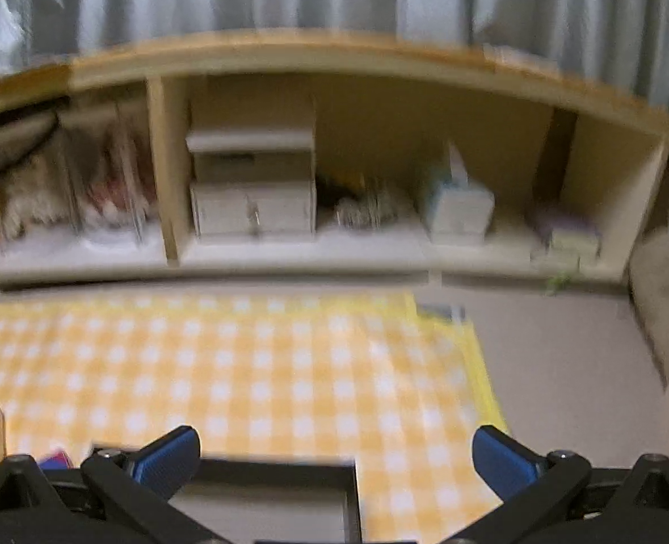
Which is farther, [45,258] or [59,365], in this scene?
[45,258]

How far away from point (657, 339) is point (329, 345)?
0.46 metres

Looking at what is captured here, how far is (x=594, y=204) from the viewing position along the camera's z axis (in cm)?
65.9

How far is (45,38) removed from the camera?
637 mm

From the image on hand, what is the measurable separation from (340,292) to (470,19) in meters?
0.58

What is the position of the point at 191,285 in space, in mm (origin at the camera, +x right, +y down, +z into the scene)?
(-194, 15, 553)

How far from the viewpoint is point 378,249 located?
23.61 inches

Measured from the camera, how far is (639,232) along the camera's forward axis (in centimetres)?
54.7

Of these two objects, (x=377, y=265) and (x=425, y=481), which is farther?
(x=377, y=265)

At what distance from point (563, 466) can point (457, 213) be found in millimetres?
573

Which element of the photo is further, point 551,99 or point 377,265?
point 377,265

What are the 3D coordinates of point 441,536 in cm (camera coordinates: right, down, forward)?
(8.4, 20.4, 27.7)

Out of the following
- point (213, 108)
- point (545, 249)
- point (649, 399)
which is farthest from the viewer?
point (545, 249)

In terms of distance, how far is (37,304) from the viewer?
45.0 centimetres

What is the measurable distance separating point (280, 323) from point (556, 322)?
1.240 feet

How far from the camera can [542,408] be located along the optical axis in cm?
41.5

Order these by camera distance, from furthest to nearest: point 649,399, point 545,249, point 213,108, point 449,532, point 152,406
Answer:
point 545,249 > point 213,108 > point 649,399 > point 152,406 > point 449,532

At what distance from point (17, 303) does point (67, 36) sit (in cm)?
56.3

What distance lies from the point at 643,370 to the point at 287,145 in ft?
1.86

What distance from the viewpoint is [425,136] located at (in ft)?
2.38

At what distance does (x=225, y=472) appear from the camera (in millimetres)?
277

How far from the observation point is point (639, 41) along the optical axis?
0.62 m

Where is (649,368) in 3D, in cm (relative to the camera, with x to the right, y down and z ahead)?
(44.5, 12.0, 46.3)
